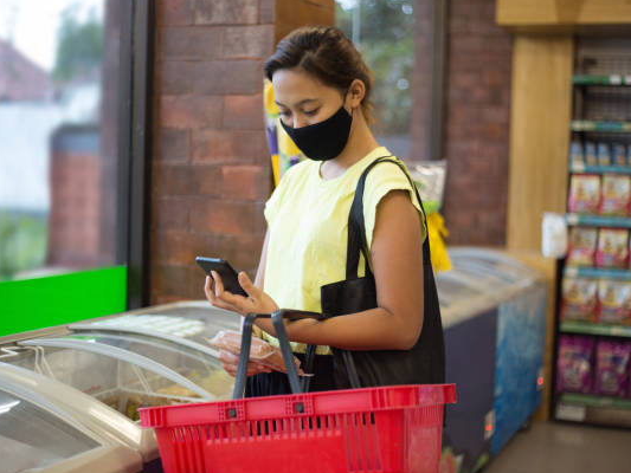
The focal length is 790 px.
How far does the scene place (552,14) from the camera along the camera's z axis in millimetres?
4669

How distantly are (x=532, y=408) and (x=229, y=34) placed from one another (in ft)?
9.72

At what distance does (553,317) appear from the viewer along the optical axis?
491 cm

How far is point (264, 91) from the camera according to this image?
2.62 m

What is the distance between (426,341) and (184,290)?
163cm

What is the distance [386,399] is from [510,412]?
3101 millimetres

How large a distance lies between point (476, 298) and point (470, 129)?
2268 millimetres

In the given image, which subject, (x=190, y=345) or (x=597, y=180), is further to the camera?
(x=597, y=180)

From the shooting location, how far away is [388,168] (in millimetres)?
1456

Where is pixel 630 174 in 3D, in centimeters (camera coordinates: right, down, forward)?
(188, -37, 474)

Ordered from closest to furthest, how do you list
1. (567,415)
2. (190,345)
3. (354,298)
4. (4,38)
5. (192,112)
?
1. (354,298)
2. (190,345)
3. (192,112)
4. (567,415)
5. (4,38)

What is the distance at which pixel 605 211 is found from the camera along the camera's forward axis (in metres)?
4.77

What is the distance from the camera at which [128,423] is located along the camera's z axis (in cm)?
164

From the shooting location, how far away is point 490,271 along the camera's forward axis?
4.49 metres

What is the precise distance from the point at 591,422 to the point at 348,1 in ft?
11.4

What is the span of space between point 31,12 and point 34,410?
14.3 metres

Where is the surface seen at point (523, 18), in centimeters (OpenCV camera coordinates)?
(124, -130, 473)

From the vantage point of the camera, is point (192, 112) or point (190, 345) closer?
point (190, 345)

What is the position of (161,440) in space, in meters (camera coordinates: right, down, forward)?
(-0.26, 0.35, 1.34)

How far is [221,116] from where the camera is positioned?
2887 mm

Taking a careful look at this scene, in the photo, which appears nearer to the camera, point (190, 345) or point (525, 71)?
point (190, 345)

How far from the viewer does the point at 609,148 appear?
488cm

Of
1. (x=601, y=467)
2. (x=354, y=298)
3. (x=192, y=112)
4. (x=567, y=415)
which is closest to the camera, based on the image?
(x=354, y=298)
